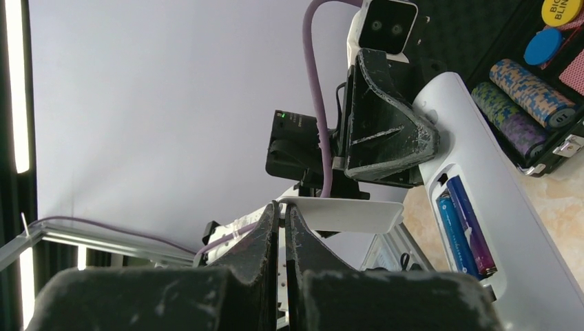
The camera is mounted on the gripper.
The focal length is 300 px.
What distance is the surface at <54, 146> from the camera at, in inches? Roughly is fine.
Approximately 29in.
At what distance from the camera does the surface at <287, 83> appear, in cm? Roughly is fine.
It's 69cm away.
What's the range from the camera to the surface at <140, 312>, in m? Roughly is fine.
Its depth is about 0.03m.
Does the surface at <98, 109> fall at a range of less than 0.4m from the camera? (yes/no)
No.
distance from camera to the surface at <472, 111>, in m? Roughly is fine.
The depth is 0.15m.
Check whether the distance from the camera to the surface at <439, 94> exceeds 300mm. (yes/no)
No.
